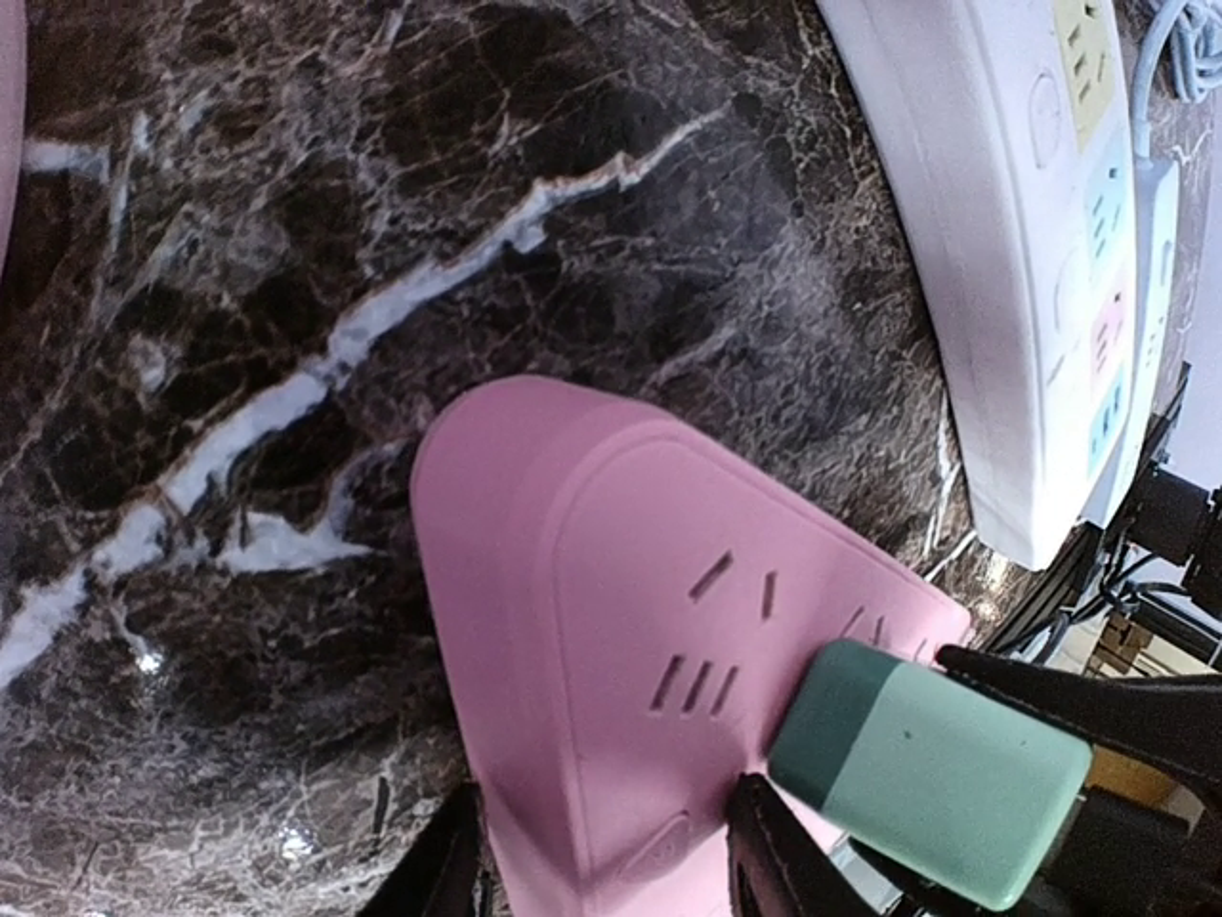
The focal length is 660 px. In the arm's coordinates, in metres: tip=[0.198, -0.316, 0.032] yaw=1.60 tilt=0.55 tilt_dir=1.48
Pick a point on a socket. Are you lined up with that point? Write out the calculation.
Socket: at (638, 597)
Where the gripper would land: (610, 807)
Gap right in the picture: about 0.001 m
Gap up in the picture: about 0.046 m
Picture right, in the arm's axes = (cos(yaw), sin(yaw)) = (cos(1.60), sin(1.60)) = (-0.029, 1.000)
Picture up, in the arm's axes = (-sin(yaw), cos(yaw)) = (-1.000, -0.029)
Move = gap right * picture right + gap up * picture up = 0.001 * (-0.029, 1.000) + 0.046 * (-1.000, -0.029) = (-0.046, 0.000) m
Goal = tip + move = (0.198, -0.316) + (-0.046, 0.000) = (0.152, -0.316) m
Distance to move = sqrt((-0.046)^2 + 0.000^2) = 0.046 m
Lined up (within 0.02 m)? 0.046 >= 0.02, so no
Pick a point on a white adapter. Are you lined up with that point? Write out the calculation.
White adapter: at (990, 96)
Where the gripper would land: (610, 807)
Gap right in the picture: about 0.071 m
Gap up in the picture: about 0.103 m
Picture right, in the arm's axes = (cos(yaw), sin(yaw)) = (cos(1.60), sin(1.60)) = (-0.029, 1.000)
Picture up, in the arm's axes = (-sin(yaw), cos(yaw)) = (-1.000, -0.029)
Move = gap right * picture right + gap up * picture up = 0.071 * (-0.029, 1.000) + 0.103 * (-1.000, -0.029) = (-0.105, 0.068) m
Goal = tip + move = (0.198, -0.316) + (-0.105, 0.068) = (0.093, -0.248) m
Distance to move = sqrt((-0.105)^2 + 0.068^2) = 0.125 m
Lined up (within 0.02 m)? 0.125 >= 0.02, so no
